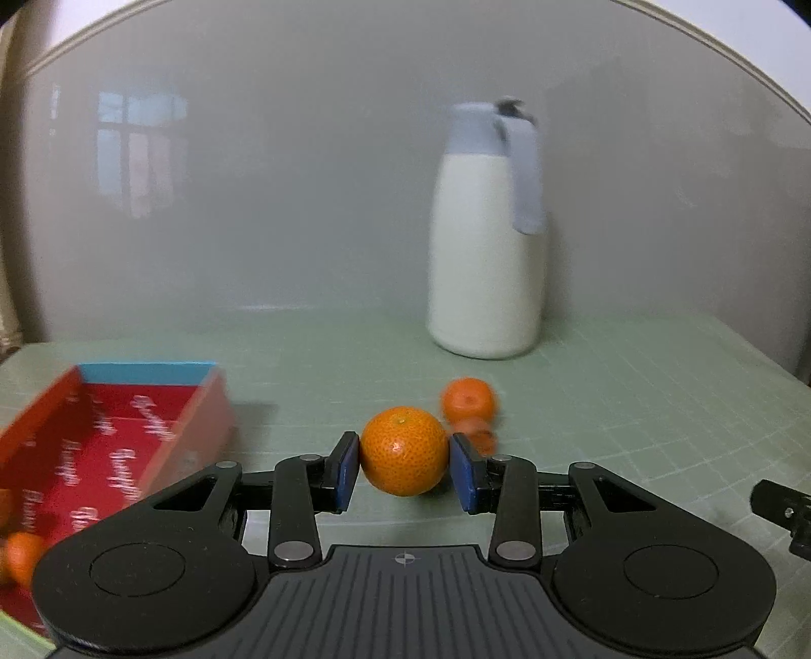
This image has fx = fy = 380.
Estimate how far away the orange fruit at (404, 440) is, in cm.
14.4
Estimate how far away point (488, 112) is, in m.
0.286
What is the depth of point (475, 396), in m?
0.262
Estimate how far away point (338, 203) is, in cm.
42.1
